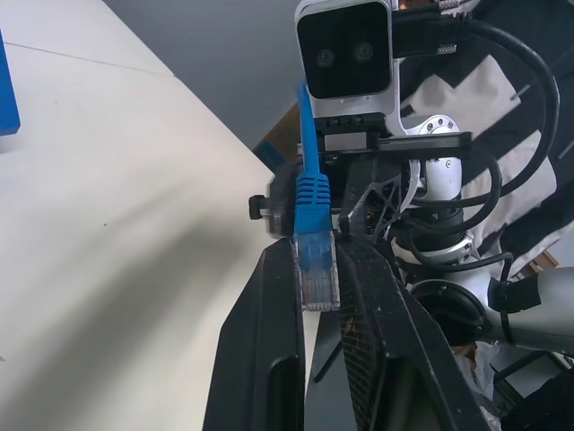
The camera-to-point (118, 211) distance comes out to 10.7 in.
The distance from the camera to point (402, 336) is 2.4 in.
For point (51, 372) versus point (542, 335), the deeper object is point (542, 335).
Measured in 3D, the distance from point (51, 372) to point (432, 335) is 7.2 in.
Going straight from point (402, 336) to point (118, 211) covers 10.2 in.
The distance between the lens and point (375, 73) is 5.9 in.
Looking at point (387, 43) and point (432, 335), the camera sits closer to point (432, 335).
